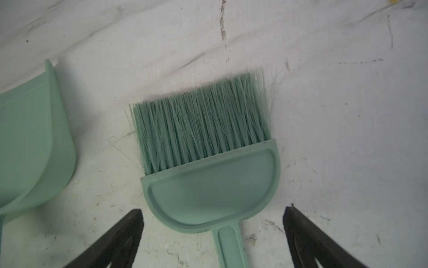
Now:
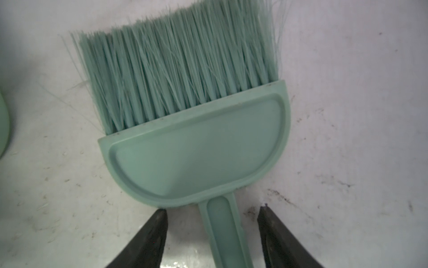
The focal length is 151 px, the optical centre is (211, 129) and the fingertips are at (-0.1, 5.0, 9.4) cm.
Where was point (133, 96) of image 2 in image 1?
[167, 147]
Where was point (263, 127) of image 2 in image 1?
[260, 173]
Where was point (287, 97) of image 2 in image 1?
[277, 152]
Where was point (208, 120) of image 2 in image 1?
[221, 166]
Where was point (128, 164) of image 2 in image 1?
[161, 197]
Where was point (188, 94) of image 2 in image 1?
[206, 147]
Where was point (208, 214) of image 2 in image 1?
[219, 239]
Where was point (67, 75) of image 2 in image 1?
[119, 126]
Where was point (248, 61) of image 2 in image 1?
[249, 125]
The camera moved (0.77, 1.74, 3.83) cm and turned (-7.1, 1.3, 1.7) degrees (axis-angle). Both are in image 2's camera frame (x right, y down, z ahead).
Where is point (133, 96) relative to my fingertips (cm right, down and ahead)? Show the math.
Same point in image 1: (167, 147)
Lens distortion: small, but non-square pixels can throw off triangulation
Estimated depth ≈ 9.3 cm
Right of the camera = (x − centre x) × depth ÷ focal length = (133 − 211) × 9.3 ÷ 151 = -4.8 cm
Down from the camera = (y − centre y) × depth ÷ focal length = (96 − 129) × 9.3 ÷ 151 = -2.0 cm
From the fingertips = (right, down, depth) − fingertips = (-4.8, -2.0, 9.3) − (-0.1, 5.0, 9.4) = (-4.7, -7.0, -0.1) cm
Between the fingers? no
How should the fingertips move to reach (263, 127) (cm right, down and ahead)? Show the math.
Same point in image 1: (260, 173)
Lens distortion: small, but non-square pixels can throw off triangulation
Estimated depth ≈ 9.1 cm
Right of the camera = (x − centre x) × depth ÷ focal length = (263 − 211) × 9.1 ÷ 151 = 3.1 cm
Down from the camera = (y − centre y) × depth ÷ focal length = (127 − 129) × 9.1 ÷ 151 = -0.1 cm
From the fingertips = (right, down, depth) − fingertips = (3.1, -0.1, 9.1) − (-0.1, 5.0, 9.4) = (3.2, -5.1, -0.3) cm
Between the fingers? no
